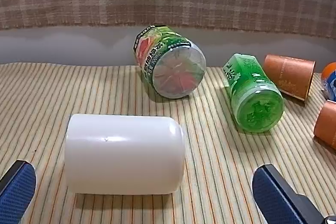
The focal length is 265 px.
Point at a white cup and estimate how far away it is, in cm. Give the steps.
Pixel: (124, 155)
Opposite edges: (64, 153), (184, 156)
Apparent size = √((184 - 64)² + (156 - 153)²) = 120 px
Real size ≈ 9.5 cm
Distance = focal length × real size / apparent size = 265 × 9.5 / 120 = 21.0 cm
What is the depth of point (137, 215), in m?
0.22
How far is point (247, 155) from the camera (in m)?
0.28
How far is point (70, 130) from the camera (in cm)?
20.6
